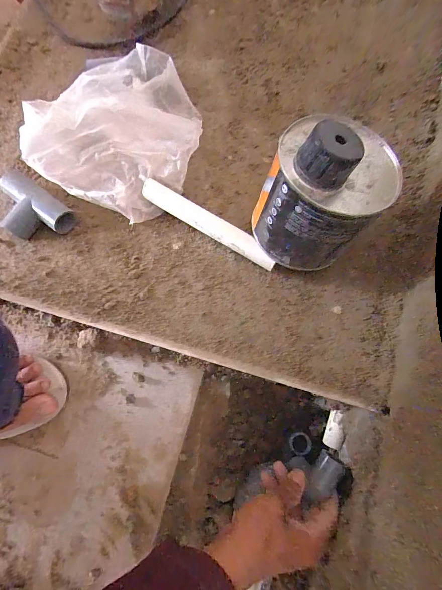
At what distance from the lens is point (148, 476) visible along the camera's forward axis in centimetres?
36.5

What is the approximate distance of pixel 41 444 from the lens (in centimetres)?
37.8

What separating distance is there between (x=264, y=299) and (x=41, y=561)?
408 mm

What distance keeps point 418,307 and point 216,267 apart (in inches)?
8.03

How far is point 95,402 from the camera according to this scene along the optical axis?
1.266 ft

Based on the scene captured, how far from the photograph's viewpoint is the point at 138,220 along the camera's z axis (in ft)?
1.07

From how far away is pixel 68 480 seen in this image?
36.9cm

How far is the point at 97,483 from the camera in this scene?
0.37 metres

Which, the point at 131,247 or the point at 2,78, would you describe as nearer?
the point at 131,247

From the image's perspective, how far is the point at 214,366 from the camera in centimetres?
39.2

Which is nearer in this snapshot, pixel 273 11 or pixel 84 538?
pixel 84 538

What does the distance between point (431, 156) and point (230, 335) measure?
0.974 feet

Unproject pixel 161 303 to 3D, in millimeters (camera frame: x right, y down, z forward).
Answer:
(-63, 9, 314)

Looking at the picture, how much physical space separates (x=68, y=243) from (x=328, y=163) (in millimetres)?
276

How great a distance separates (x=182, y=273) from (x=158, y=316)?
53 millimetres

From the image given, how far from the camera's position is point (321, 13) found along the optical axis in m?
0.39

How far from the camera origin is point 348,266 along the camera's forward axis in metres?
0.31

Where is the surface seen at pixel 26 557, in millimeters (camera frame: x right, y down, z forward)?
(-232, 313, 352)

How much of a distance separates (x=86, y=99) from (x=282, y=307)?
10.93 inches

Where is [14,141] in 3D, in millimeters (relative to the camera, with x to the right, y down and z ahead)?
(-247, -184, 353)

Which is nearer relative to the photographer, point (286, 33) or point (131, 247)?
point (131, 247)
